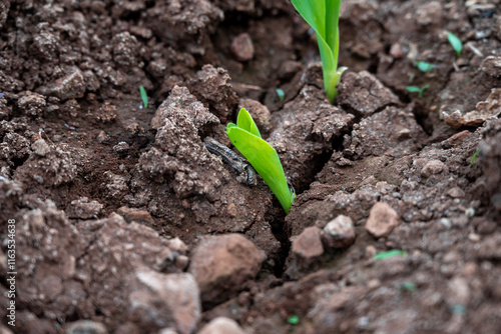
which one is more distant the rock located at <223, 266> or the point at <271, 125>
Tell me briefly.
The more distant is the point at <271, 125>.
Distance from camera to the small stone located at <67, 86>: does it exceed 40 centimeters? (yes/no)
No.
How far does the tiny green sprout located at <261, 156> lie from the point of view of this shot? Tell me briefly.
23.5 centimeters.
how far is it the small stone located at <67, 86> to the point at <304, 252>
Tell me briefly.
It's about 13.5 centimeters.
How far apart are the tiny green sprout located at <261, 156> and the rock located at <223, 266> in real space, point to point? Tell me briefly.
Roughly 5.0 centimeters.
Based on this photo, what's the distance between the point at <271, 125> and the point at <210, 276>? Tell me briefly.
Looks like 9.5 centimeters.
